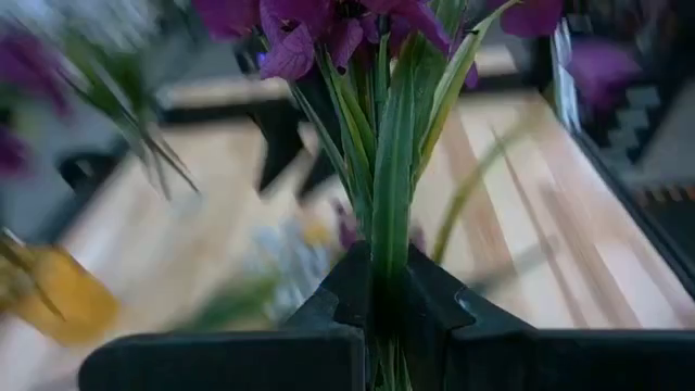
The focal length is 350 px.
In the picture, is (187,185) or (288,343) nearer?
(288,343)

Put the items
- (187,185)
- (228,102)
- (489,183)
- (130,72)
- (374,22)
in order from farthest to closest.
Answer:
(228,102), (187,185), (489,183), (130,72), (374,22)

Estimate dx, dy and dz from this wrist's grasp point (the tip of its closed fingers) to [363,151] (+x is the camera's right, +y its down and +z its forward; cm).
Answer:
(-0.6, -3.4, 0.1)

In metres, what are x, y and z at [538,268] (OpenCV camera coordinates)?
(0.190, 0.071, 0.355)

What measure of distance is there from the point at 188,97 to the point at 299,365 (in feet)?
2.754

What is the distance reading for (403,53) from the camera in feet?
0.321

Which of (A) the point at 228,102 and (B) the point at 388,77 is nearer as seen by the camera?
(B) the point at 388,77

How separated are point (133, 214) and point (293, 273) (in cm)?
31.5

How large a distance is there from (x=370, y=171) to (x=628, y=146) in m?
0.741

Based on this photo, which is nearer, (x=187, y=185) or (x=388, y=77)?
(x=388, y=77)

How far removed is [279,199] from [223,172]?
0.426ft

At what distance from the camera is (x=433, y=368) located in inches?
2.52

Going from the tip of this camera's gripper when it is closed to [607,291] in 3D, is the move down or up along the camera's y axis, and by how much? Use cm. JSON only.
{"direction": "down", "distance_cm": 6.8}

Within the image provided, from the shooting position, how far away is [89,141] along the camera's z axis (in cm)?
59.5

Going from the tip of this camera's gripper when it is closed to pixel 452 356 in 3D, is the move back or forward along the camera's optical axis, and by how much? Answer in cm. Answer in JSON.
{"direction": "back", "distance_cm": 5.4}

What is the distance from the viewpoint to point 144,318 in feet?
1.232

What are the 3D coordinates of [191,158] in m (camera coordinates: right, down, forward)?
(-0.270, -0.070, 0.595)

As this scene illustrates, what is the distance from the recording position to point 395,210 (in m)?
0.097

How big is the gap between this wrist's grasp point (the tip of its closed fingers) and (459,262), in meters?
0.289

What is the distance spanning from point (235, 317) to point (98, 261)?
0.243 m

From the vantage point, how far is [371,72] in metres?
0.109

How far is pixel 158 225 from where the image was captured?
482 mm

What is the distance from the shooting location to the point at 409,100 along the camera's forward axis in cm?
10.0

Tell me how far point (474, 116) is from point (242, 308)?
453 mm

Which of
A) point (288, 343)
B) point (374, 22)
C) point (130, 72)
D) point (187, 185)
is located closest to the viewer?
point (288, 343)

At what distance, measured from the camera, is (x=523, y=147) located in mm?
499

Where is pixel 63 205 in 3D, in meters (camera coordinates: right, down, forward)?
(-0.440, 0.011, 0.532)
